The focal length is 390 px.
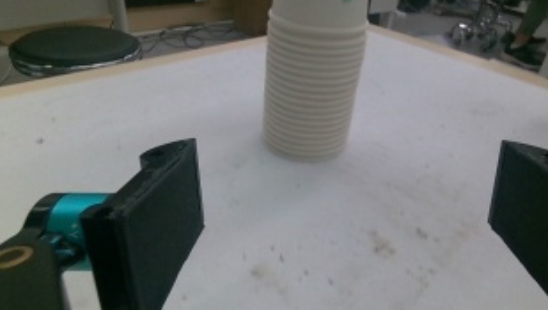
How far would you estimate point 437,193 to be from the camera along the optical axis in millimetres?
273

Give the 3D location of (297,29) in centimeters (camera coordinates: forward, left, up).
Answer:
(25.0, -1.5, 8.2)

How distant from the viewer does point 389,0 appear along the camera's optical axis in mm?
2598

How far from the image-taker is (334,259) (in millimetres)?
218

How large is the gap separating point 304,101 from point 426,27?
3342 millimetres

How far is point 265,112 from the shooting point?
12.01 inches

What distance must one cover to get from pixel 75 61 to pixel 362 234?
99.2 cm

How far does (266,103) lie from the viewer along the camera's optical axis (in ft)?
0.982

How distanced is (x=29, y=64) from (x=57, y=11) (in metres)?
0.848

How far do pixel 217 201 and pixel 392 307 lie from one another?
0.126 metres

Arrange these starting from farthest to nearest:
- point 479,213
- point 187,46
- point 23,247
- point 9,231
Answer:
point 187,46 → point 479,213 → point 9,231 → point 23,247

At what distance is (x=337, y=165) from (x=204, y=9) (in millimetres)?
2719

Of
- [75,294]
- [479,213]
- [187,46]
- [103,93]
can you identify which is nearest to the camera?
[75,294]

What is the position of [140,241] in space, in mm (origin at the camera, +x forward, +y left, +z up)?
(74, 24, -16)

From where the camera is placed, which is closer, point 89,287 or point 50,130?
point 89,287

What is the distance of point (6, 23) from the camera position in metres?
1.607

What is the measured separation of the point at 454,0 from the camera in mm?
3636

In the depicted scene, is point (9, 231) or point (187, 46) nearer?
point (9, 231)

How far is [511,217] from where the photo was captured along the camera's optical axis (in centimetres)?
9.1

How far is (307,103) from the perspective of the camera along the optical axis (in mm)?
274

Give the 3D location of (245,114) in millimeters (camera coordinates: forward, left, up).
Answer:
(360, 25, 38)

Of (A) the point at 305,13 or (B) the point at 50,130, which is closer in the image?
(A) the point at 305,13

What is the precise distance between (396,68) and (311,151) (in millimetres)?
268
